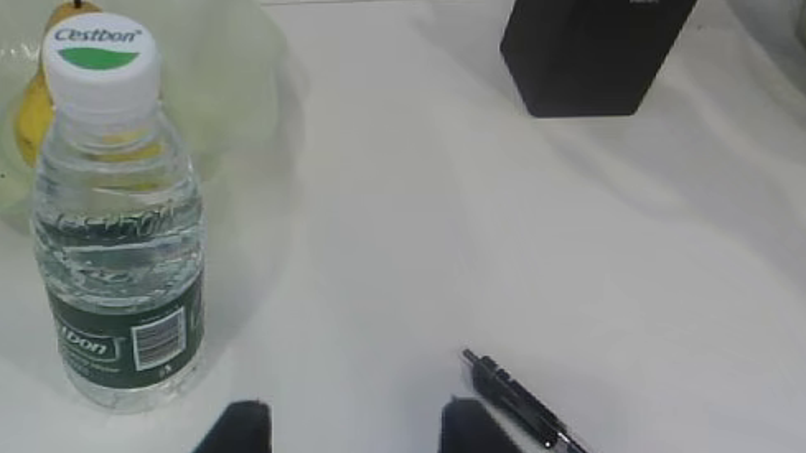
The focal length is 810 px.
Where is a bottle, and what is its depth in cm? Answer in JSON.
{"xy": [117, 214], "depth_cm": 25.9}
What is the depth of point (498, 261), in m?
0.43
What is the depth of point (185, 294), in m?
0.30
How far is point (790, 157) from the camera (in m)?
0.52
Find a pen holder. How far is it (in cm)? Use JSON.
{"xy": [590, 35], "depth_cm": 46.4}
